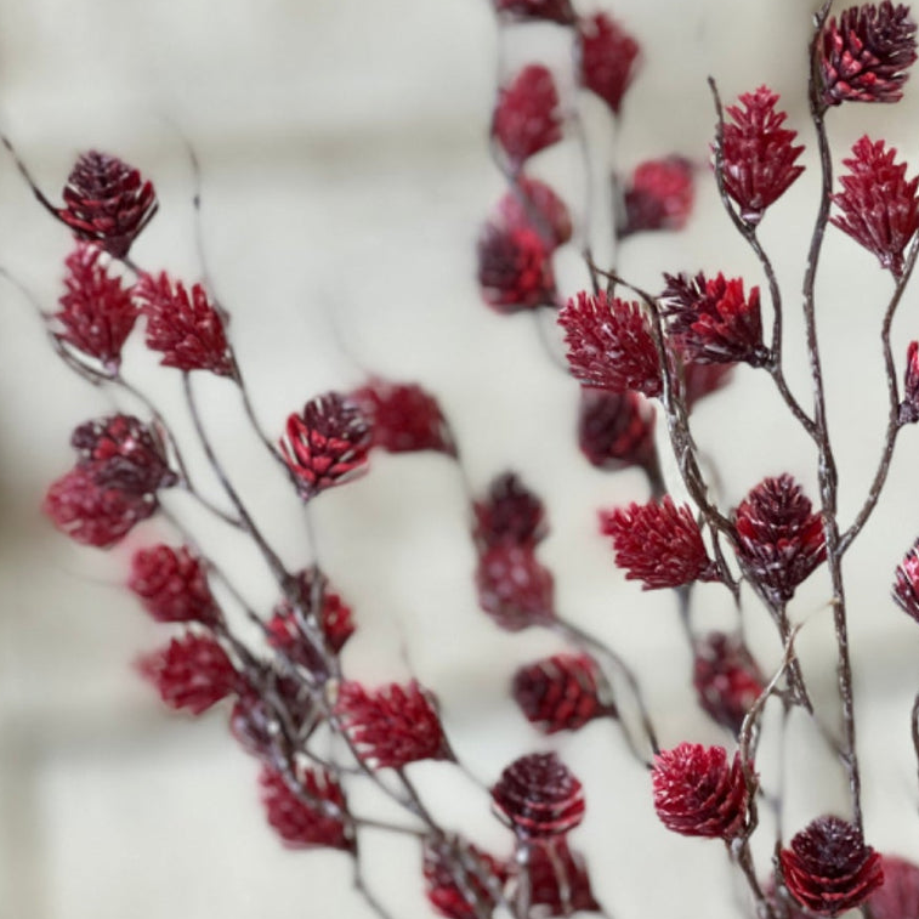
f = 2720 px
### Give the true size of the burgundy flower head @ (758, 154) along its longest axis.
2.5 cm

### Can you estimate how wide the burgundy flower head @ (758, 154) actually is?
1.6 cm

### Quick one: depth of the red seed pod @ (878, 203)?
47.9 cm

